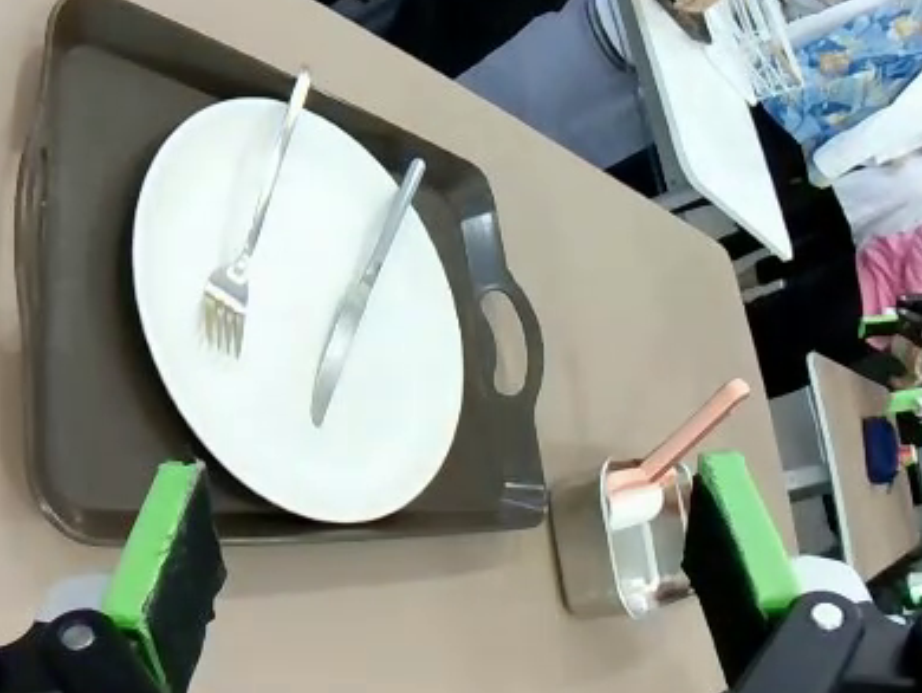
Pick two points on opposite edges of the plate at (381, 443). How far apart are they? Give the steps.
Real size ≈ 25.2 cm
Edges: (204, 109), (389, 511)
Apparent size = √((389 - 204)² + (511 - 109)²) = 443 px
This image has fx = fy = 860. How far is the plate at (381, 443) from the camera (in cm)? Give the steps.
Distance from the camera = focal length × real size / apparent size = 860 × 25.2 / 443 = 48.9 cm
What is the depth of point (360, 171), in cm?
56.7
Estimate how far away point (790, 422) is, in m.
2.07
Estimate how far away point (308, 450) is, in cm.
45.7
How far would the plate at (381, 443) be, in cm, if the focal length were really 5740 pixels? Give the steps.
Distance from the camera = focal length × real size / apparent size = 5740 × 25.2 / 443 = 326.5 cm
